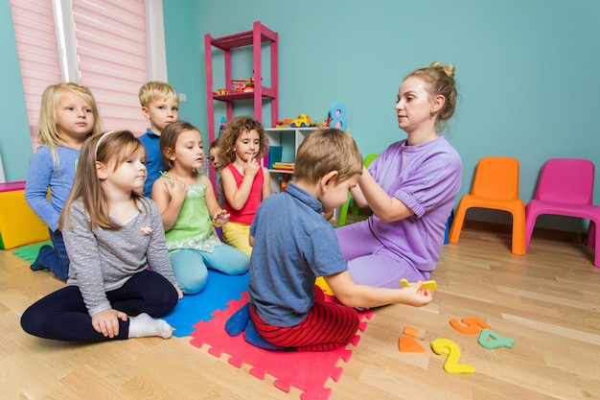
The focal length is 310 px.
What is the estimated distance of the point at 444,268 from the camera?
173 cm

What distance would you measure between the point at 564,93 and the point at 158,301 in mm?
2865

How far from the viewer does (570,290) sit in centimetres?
150

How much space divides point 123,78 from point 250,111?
4.29 ft

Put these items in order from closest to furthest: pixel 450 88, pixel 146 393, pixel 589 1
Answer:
pixel 146 393
pixel 450 88
pixel 589 1

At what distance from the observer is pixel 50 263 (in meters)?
1.49

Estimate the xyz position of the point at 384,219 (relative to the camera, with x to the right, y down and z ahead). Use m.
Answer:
(0.34, 0.08, 1.22)

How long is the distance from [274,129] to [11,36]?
2.05 metres

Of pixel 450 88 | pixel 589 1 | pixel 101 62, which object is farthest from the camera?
pixel 101 62

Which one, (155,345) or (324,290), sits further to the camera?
(324,290)

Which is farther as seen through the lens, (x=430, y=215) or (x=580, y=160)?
(x=580, y=160)

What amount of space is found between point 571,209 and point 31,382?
2706 mm

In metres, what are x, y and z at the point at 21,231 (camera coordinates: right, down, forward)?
(-1.75, 0.20, 1.92)

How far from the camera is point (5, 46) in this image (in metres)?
2.18

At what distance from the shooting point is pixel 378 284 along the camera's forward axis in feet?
3.96

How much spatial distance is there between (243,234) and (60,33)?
8.24 feet

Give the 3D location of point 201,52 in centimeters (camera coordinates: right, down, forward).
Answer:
(-117, -175, 363)

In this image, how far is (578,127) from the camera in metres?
2.19

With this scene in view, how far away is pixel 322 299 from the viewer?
1.16 metres

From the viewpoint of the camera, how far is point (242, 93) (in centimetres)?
310

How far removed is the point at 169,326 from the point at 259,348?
1.09 ft

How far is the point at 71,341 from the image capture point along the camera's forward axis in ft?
3.34

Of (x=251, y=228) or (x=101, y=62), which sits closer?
(x=251, y=228)
